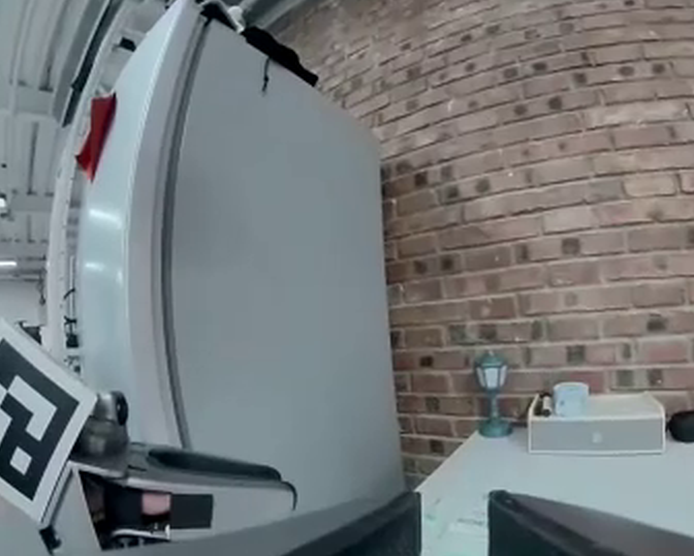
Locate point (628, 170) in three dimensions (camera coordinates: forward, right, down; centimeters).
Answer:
(48.0, 55.8, -26.2)

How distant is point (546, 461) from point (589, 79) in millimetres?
848

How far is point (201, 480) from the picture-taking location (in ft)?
0.490

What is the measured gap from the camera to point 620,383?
1.441 ft

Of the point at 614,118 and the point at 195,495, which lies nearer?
the point at 195,495

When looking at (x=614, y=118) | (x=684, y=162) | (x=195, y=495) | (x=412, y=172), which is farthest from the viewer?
(x=412, y=172)

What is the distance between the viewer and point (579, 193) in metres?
0.547

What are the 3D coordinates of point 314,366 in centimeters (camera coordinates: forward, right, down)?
(55.0, -6.0, 15.3)

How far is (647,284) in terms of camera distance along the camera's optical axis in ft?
1.418

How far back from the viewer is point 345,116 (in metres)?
0.725

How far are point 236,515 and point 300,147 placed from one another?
0.583m

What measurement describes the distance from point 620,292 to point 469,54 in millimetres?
747

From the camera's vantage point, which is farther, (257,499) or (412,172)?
(412,172)

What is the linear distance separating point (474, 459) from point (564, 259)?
45.6 centimetres

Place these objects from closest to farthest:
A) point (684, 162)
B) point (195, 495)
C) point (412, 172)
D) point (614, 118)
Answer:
1. point (195, 495)
2. point (684, 162)
3. point (614, 118)
4. point (412, 172)

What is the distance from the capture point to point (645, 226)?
44.8 cm

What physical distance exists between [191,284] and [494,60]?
2.821ft

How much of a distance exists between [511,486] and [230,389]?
429 mm

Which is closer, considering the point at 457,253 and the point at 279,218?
the point at 279,218

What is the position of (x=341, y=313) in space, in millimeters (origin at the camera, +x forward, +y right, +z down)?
(630, -11, 68)

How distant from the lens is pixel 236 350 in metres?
0.445

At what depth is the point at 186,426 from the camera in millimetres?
366

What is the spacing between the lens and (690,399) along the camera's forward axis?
13.09 inches
